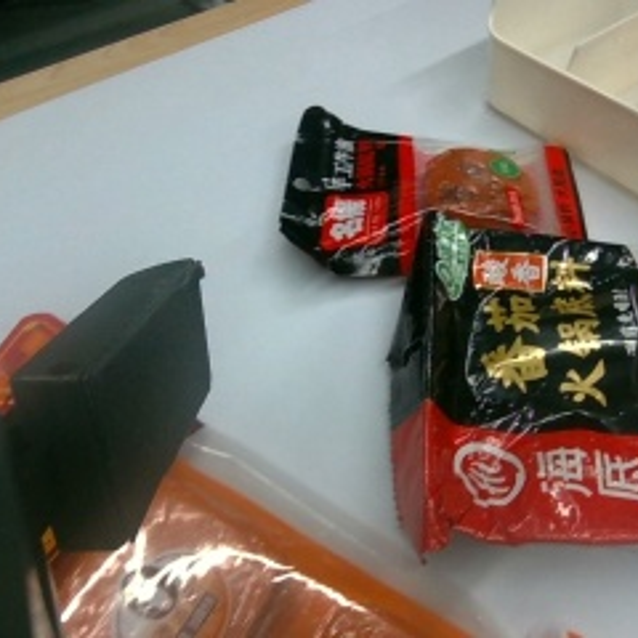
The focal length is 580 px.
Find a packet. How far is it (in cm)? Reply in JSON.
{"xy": [370, 179], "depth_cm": 30.9}
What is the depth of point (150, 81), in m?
0.376
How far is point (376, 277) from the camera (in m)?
0.281
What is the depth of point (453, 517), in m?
0.183
